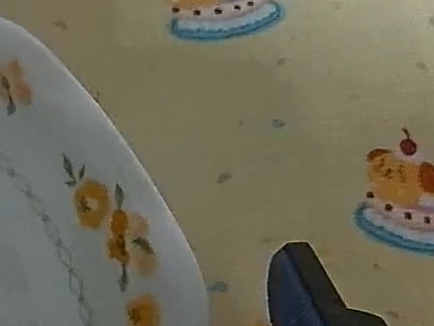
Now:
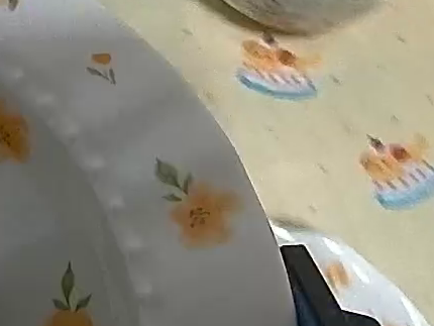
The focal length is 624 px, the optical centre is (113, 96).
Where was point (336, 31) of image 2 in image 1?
out of view
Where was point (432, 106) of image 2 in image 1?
out of view
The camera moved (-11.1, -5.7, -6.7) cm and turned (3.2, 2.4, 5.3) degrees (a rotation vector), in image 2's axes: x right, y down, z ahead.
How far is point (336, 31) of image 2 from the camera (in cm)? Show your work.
Match in image 1: out of view, so can't triangulate
Depth by eye ≈ 30.2 cm
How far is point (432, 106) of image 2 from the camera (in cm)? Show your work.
Match in image 1: out of view, so can't triangulate
Depth by eye ≈ 28.0 cm
